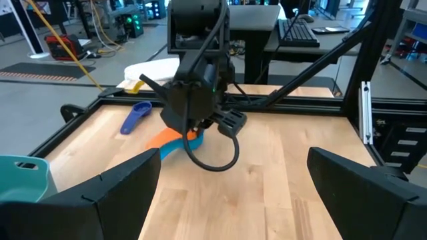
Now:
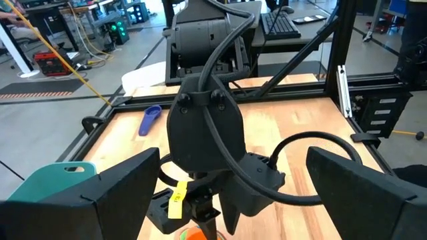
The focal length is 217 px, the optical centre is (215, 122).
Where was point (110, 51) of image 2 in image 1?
[122, 42]
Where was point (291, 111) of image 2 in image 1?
[300, 128]
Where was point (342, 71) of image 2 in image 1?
[366, 89]
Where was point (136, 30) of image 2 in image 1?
[151, 25]
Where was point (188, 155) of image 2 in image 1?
moved
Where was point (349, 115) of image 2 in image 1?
[369, 142]
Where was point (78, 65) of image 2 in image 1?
[88, 53]
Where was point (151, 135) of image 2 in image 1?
[133, 135]
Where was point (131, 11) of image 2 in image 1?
[149, 7]
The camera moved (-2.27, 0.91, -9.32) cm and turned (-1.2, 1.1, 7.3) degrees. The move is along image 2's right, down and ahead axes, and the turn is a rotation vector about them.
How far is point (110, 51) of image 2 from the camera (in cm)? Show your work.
Same point in image 1: (122, 42)
Lens distortion: small
Corrected for the turn = (122, 42) rotated by (1.2, -1.1, -7.3) degrees = (106, 49)
Disparity in x = 106 - 110 = -4 px, too small to triangulate
Estimated depth ≈ 454.8 cm
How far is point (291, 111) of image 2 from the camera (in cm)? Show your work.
Same point in image 1: (300, 128)
Lens distortion: small
Corrected for the turn = (300, 128) rotated by (1.2, -1.1, -7.3) degrees = (295, 113)
Disparity in x = 295 - 291 = 4 px, too small to triangulate
Estimated depth ≈ 65.0 cm
